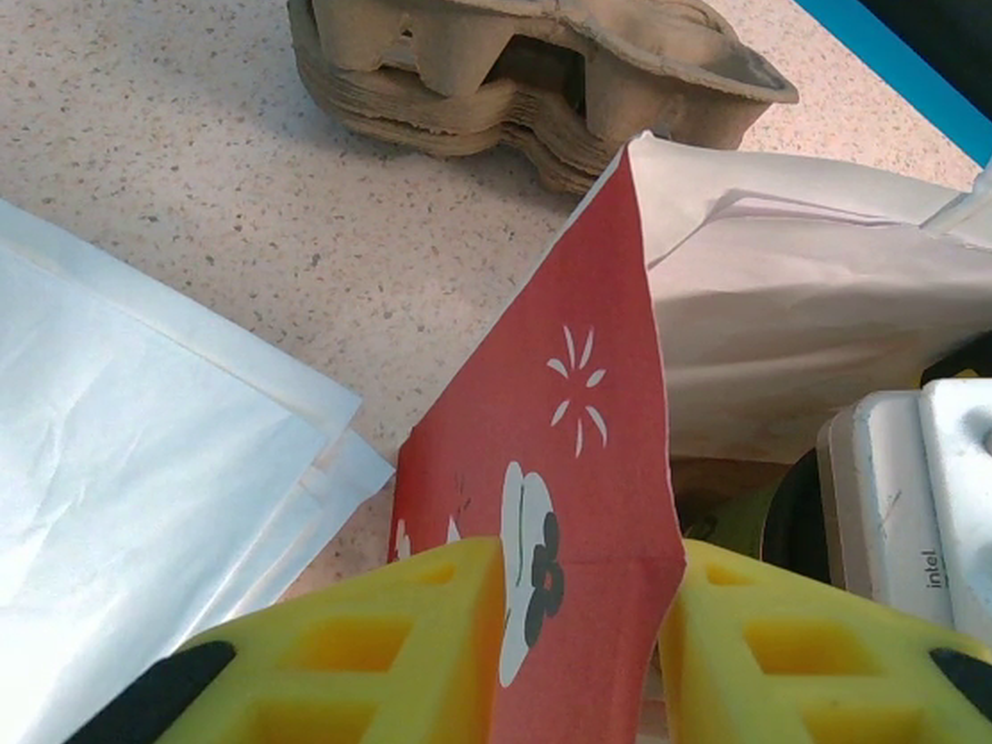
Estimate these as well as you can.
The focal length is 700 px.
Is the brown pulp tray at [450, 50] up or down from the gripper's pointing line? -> up
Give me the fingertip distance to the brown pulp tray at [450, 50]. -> 22.5 cm
